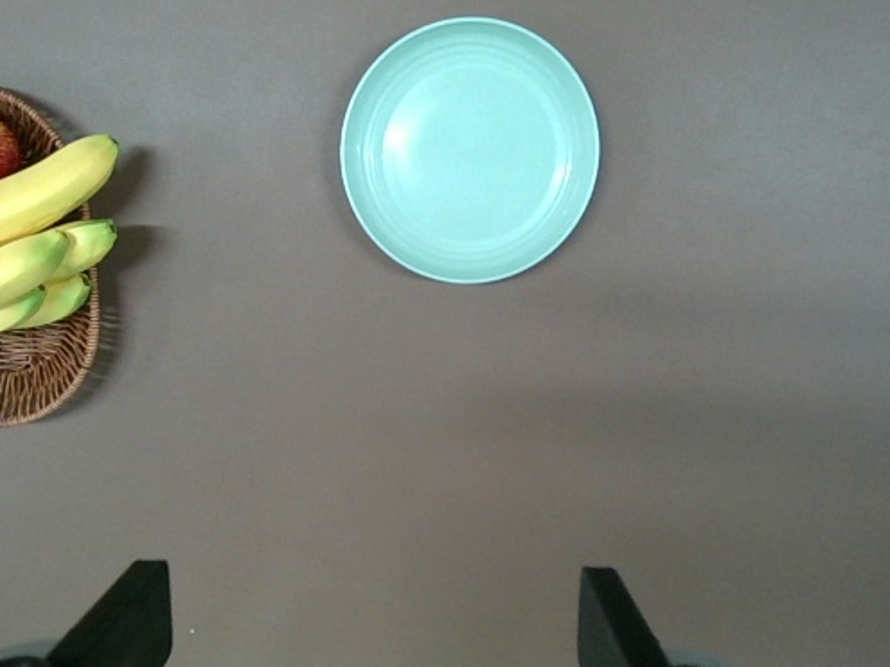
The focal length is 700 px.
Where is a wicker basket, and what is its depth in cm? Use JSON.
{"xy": [0, 380], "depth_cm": 59.3}
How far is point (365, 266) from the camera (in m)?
0.580
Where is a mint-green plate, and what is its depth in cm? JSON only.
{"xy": [471, 141], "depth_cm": 55.2}
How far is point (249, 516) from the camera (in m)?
0.633
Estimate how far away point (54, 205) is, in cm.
50.1
